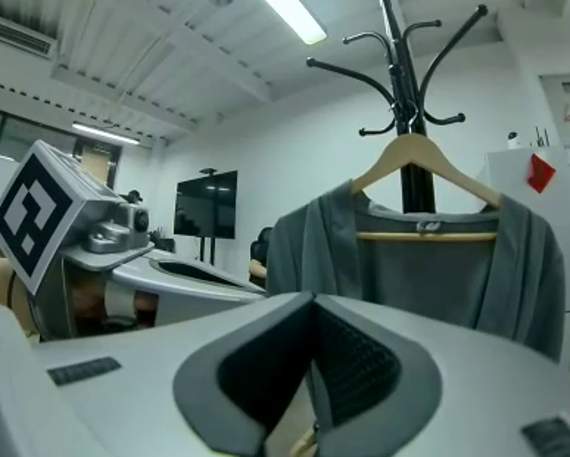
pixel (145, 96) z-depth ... 8.4 ft
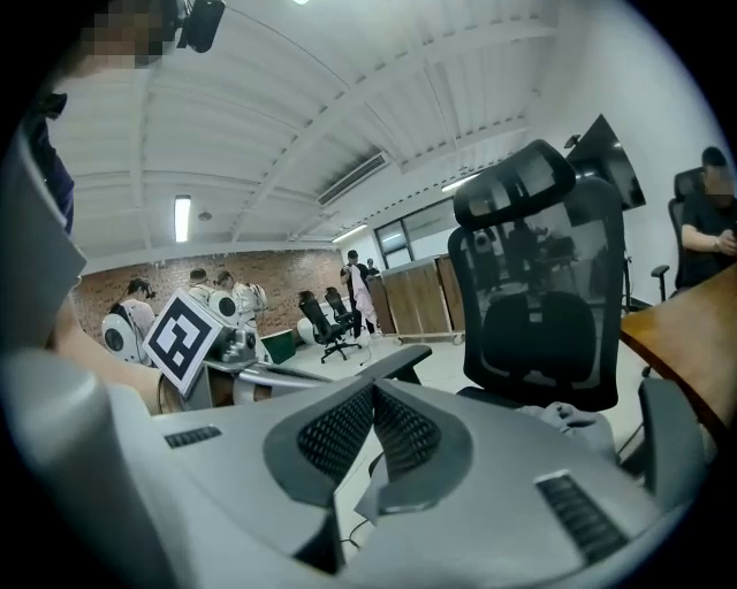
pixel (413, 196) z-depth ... 12.9 ft
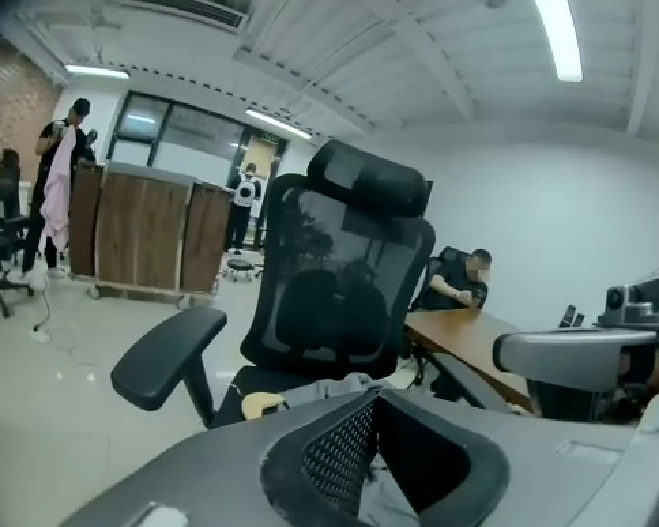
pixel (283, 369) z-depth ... 1.8 ft
